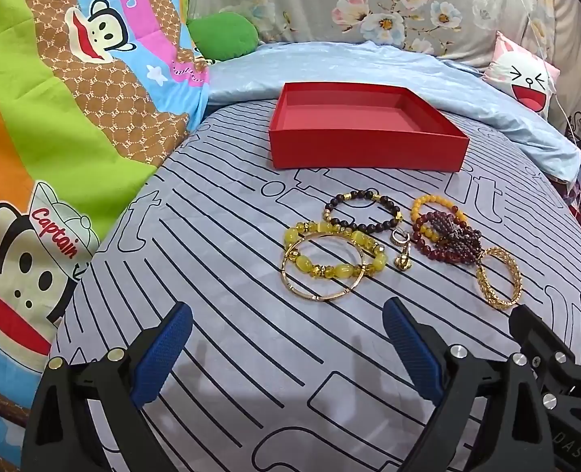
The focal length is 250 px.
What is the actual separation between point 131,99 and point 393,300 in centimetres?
48.2

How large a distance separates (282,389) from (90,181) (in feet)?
1.118

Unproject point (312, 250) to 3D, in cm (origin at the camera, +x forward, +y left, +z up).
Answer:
(20.1, -1.8, -1.2)

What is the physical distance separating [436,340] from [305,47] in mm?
1183

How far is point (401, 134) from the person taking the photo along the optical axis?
23.4 centimetres

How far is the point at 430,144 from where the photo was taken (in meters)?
0.238

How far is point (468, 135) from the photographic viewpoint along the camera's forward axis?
1.127 feet

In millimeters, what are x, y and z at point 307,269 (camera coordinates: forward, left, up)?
(186, -12, -25)

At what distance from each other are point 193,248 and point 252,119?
0.953 feet

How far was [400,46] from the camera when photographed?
0.878 metres

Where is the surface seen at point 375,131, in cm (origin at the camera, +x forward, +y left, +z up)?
(23.6, -9.1, 11.1)

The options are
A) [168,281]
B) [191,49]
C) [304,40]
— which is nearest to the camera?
[168,281]

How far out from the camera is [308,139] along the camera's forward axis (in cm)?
25.1

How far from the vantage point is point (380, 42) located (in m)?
0.885

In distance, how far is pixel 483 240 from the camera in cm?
19.1

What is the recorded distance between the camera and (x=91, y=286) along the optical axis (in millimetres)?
179

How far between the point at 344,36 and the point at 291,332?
1.287m

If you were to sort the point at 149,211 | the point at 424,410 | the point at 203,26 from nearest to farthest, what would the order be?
the point at 424,410 → the point at 149,211 → the point at 203,26

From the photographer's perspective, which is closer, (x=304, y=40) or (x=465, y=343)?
(x=465, y=343)

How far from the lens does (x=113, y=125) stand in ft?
1.000

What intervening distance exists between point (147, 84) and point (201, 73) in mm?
229

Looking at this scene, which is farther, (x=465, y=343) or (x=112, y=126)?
(x=112, y=126)

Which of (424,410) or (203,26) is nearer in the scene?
(424,410)
